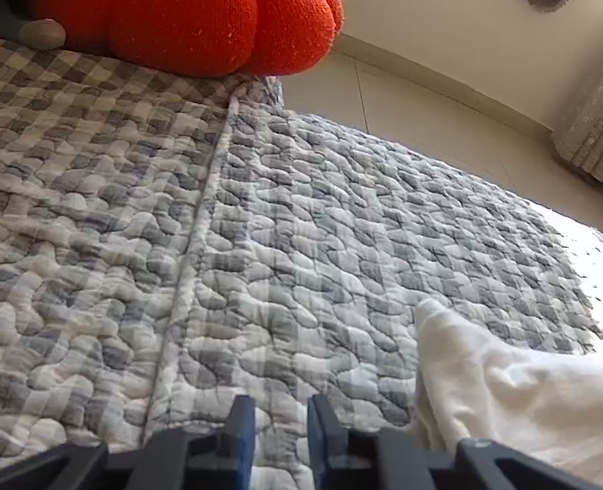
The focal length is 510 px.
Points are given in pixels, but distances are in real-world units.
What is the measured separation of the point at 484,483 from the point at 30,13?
1.827 feet

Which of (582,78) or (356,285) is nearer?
(356,285)

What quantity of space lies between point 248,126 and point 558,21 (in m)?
2.299

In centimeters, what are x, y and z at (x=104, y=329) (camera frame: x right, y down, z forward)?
(-9.3, 3.9, 22.4)

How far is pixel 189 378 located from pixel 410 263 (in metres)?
0.187

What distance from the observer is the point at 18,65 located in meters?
0.372

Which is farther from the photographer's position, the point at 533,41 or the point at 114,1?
the point at 533,41

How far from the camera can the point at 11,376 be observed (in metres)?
0.188

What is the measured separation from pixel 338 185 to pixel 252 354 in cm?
18.6

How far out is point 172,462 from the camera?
8.1cm

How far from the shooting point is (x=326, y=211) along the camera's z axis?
35.0 centimetres

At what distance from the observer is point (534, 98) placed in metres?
2.274

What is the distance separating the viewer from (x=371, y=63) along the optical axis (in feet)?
7.356

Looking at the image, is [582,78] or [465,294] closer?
[465,294]

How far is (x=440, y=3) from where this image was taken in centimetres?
206.4

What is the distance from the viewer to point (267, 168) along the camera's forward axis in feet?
1.209

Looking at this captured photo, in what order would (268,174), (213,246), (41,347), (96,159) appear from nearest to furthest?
1. (41,347)
2. (213,246)
3. (96,159)
4. (268,174)

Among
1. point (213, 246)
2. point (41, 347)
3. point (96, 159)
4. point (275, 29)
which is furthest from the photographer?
point (275, 29)

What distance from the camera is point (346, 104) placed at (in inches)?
68.45

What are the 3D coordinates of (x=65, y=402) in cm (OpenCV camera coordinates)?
(-9.9, 6.5, 18.8)

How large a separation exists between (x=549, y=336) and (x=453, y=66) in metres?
2.176

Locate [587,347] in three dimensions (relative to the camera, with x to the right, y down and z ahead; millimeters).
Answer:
(223, 75, 341)

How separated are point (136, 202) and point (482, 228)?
288 mm
